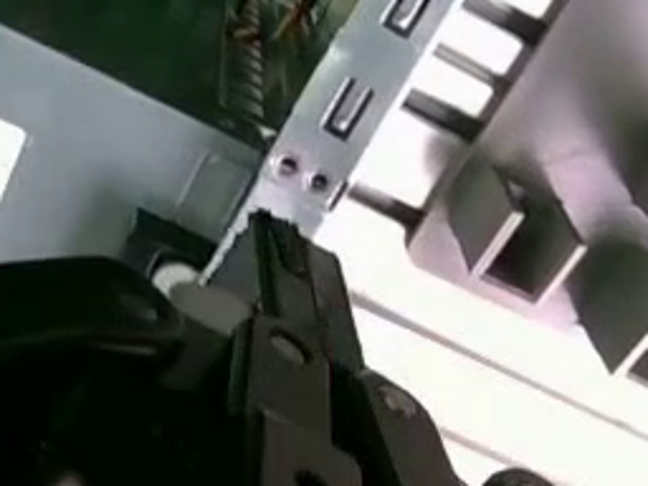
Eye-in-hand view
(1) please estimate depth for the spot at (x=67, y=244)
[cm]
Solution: 21.7
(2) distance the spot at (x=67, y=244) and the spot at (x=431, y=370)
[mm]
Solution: 236
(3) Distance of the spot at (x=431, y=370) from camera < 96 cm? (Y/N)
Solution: Y.
